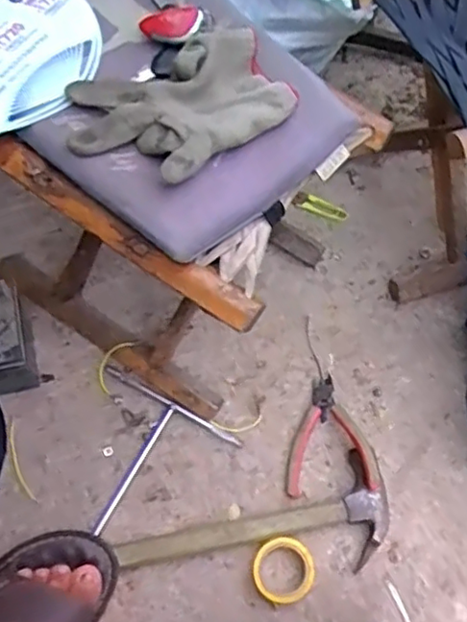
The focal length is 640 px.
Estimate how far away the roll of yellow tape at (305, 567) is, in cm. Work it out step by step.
Opposite edges: (281, 535), (281, 606)
Physical size parallel to the image plane ≈ 7.2 cm
Size in the image = 606 − 535 = 71 px
Depth = focal length × physical size / size in the image = 640 × 7.2 / 71 = 64.9 cm
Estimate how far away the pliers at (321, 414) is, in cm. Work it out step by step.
Opposite edges: (328, 374), (290, 497)
Physical size parallel to the image plane ≈ 14.6 cm
Size in the image = √((328 − 290)² + (497 − 374)²) = 129 px
Depth = focal length × physical size / size in the image = 640 × 14.6 / 129 = 72.4 cm
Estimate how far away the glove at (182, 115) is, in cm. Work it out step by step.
Opposite edges: (75, 153), (265, 77)
Physical size parallel to the image plane ≈ 16.6 cm
Size in the image = √((265 − 75)² + (153 − 77)²) = 205 px
Depth = focal length × physical size / size in the image = 640 × 16.6 / 205 = 51.8 cm
